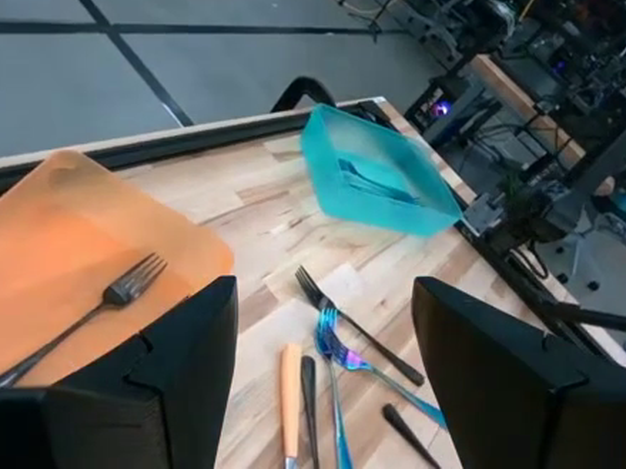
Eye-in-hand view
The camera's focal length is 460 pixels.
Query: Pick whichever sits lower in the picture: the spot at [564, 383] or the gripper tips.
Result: the spot at [564, 383]
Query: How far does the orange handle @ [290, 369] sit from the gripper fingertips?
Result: 14.4 inches
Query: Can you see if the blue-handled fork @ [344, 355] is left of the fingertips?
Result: no
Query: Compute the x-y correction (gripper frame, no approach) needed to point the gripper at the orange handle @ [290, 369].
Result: 0.2 inches to the left, 9.4 inches down
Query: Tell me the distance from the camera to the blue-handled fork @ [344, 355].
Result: 19.9 inches
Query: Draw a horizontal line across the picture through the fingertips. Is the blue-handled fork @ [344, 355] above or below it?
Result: below
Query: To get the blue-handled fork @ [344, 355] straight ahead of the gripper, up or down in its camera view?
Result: down
